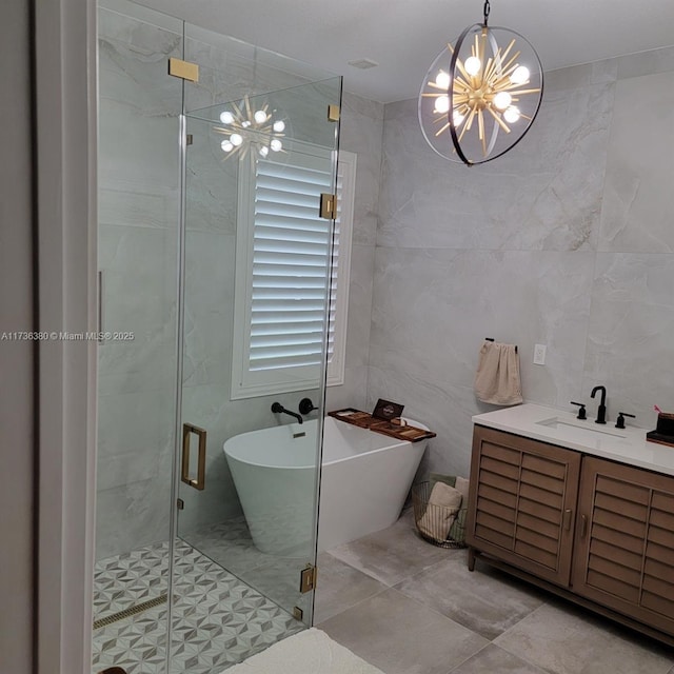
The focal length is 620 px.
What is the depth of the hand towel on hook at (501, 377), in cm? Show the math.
Edges: (498, 342), (498, 407)
Real span ≈ 38.7 cm
Span in the image = 407 − 342 = 65 px
Depth = focal length × real span ÷ span in the image = 620 × 38.7 ÷ 65 = 369.1 cm
